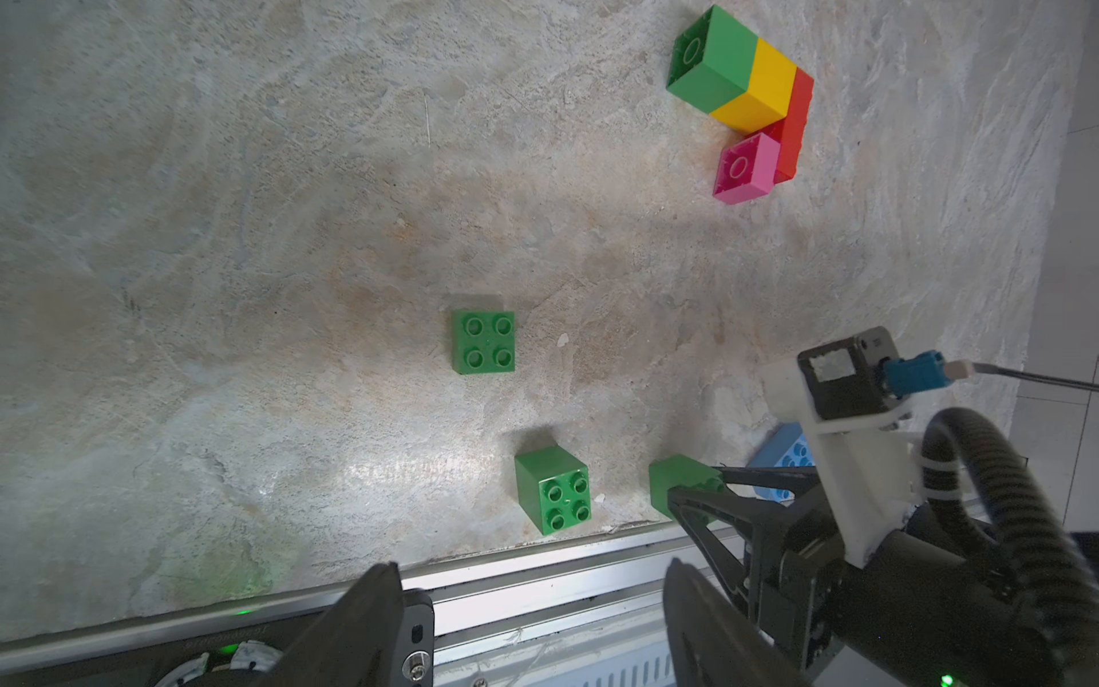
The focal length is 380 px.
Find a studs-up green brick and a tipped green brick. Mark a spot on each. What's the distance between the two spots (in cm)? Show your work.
Studs-up green brick: pixel (483, 341), depth: about 20.6 cm
Tipped green brick: pixel (553, 496), depth: about 21.3 cm
Gap across the image: about 8.9 cm
Depth gap = 21.3 - 20.6 = 0.7 cm
Distance = sqrt(gap across the image^2 + depth gap^2) = sqrt(8.9^2 + 0.7^2) = 8.9 cm
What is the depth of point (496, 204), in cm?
21.8
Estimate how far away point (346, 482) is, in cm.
20.5
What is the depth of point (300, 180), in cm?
18.2
